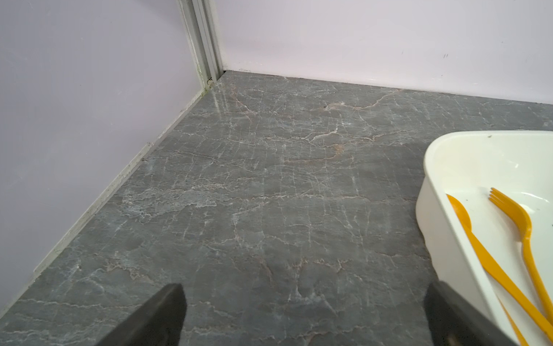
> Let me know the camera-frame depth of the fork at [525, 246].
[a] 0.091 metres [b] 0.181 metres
b
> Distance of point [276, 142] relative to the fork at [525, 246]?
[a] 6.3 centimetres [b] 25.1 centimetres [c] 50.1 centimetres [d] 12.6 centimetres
b
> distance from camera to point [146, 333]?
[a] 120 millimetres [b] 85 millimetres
b
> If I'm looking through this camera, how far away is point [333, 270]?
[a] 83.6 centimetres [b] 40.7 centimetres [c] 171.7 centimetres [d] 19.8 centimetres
d
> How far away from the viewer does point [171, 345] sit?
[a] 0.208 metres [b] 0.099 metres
b
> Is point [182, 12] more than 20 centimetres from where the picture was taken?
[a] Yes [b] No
a
